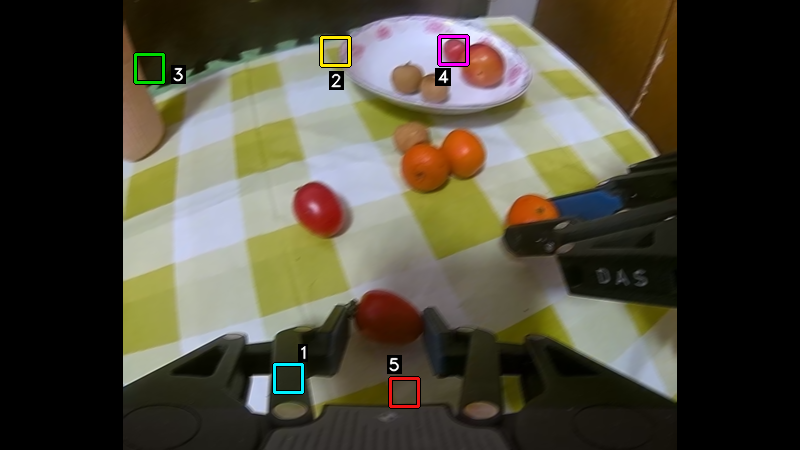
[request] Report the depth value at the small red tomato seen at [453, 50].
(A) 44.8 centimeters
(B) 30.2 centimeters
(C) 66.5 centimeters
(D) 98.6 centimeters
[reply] (B)
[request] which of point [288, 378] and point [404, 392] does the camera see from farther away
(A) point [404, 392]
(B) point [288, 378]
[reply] (A)
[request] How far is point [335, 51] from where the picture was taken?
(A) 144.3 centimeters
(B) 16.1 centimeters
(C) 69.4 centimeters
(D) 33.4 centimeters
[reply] (D)
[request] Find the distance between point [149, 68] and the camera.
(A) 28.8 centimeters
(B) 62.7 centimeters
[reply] (A)
